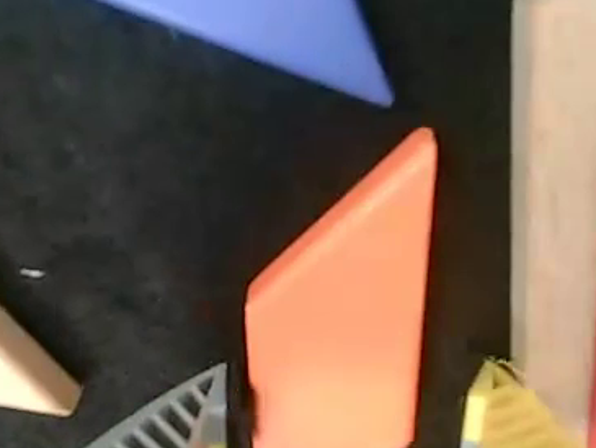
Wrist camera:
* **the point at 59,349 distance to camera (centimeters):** 12
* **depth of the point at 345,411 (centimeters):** 12
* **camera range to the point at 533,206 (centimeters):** 10
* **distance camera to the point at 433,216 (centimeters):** 11
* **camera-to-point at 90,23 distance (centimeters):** 10
